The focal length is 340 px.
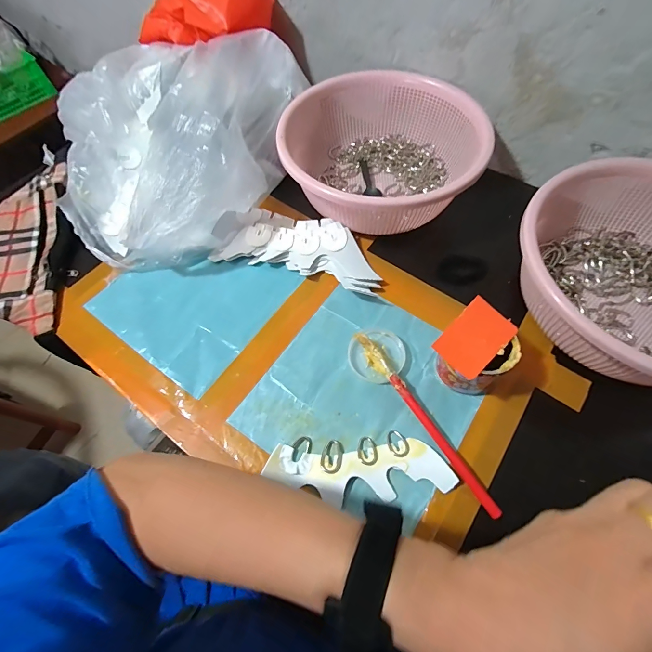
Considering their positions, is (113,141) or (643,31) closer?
(643,31)

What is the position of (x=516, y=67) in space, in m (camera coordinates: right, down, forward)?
(0.250, -0.338, 0.448)

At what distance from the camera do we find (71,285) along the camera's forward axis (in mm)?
477

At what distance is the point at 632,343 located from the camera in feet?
1.292

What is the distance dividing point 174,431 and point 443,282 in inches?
15.06

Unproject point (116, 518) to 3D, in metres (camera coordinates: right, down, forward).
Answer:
(-0.120, 0.111, 0.197)

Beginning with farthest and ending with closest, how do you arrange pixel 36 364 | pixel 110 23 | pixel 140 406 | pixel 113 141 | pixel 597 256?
1. pixel 36 364
2. pixel 110 23
3. pixel 113 141
4. pixel 597 256
5. pixel 140 406

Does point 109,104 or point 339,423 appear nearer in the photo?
point 339,423

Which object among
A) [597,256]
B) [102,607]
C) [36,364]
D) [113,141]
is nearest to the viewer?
[102,607]

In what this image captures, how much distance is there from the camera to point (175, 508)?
207 mm

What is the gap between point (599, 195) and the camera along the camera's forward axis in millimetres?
459

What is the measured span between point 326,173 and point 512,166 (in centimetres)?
29.1

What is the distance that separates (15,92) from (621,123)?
1.523m

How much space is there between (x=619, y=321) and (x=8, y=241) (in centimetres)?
84.2

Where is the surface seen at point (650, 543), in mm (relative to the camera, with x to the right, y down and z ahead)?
(141, 94, 148)

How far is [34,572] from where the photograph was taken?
16.9 cm

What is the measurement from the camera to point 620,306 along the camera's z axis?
1.399 ft

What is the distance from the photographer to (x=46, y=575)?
0.169 meters

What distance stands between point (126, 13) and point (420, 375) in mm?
1086

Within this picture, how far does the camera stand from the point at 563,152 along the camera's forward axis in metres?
0.497

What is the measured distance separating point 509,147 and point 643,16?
18.2 cm

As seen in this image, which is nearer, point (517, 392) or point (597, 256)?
point (517, 392)

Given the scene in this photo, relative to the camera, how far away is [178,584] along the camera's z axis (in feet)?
1.383
